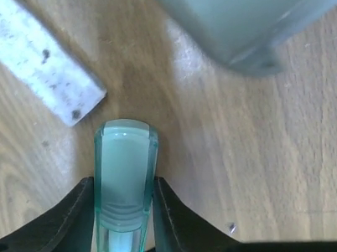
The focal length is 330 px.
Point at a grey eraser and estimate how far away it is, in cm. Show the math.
Location: (34, 52)
Endpoints: (15, 76), (53, 36)
Apparent size = √((53 - 15)² + (76 - 36)²) = 55 px
Real size ≈ 2.1 cm
Distance from the camera = focal length · real size / apparent size = 330 · 2.1 / 55 = 12.6 cm
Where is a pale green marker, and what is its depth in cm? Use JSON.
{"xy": [126, 165], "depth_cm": 13.1}
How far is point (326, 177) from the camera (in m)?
0.154
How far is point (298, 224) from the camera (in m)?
0.165
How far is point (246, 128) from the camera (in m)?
0.144
